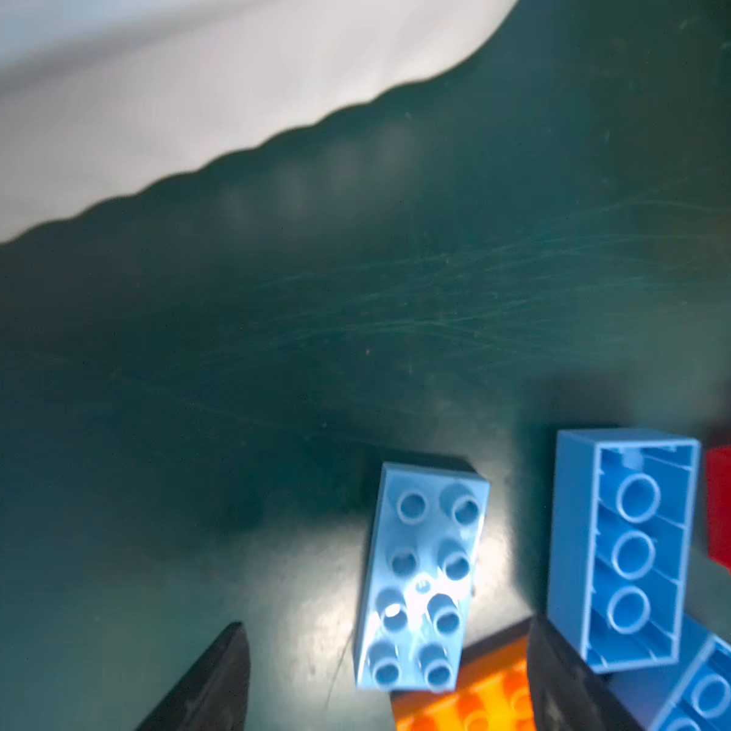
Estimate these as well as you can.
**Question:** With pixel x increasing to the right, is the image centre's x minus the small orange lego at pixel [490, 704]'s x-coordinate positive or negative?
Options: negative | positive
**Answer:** negative

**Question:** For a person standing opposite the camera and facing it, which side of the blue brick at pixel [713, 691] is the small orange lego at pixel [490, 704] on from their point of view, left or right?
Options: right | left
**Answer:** right

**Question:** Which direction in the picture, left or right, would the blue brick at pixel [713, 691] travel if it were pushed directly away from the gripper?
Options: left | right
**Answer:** right

